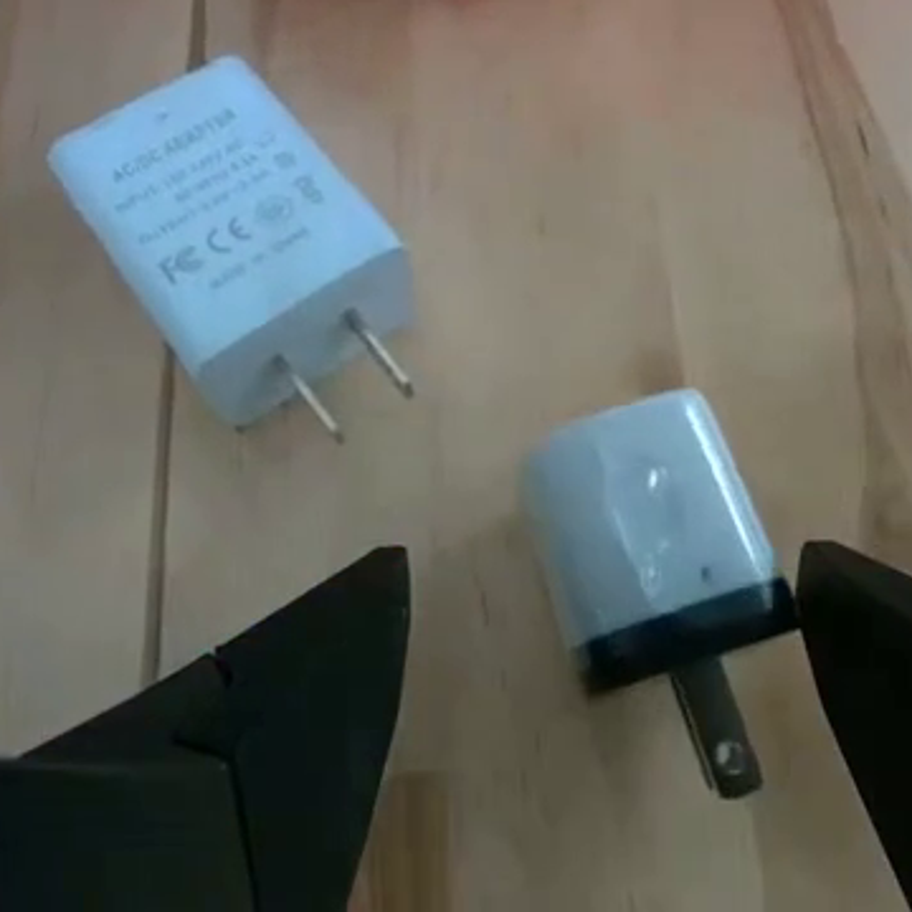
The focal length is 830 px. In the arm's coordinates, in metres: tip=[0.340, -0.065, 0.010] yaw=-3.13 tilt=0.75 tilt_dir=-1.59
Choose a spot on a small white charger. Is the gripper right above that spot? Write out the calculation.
Small white charger: at (644, 538)
Going straight down, the gripper lands at: (630, 595)
Error right in the image ~ 0.002 m
Error up in the image ~ 0.007 m
Image right, in the arm's axes = (cos(yaw), sin(yaw)) = (cos(-3.13), sin(-3.13)) = (-1.000, -0.012)
Image up, in the arm's axes = (-sin(yaw), cos(yaw)) = (0.012, -1.000)
Move = error right * image right + error up * image up = 0.002 * (-1.000, -0.012) + 0.007 * (0.012, -1.000) = (-0.002, -0.007) m
New position = tip + move = (0.340, -0.065) + (-0.002, -0.007) = (0.338, -0.072) m
Length of the move = sqrt((-0.002)**2 + (-0.007)**2) = 0.007 m
Lined up (within 0.02 m)? 0.007 < 0.02, so yes
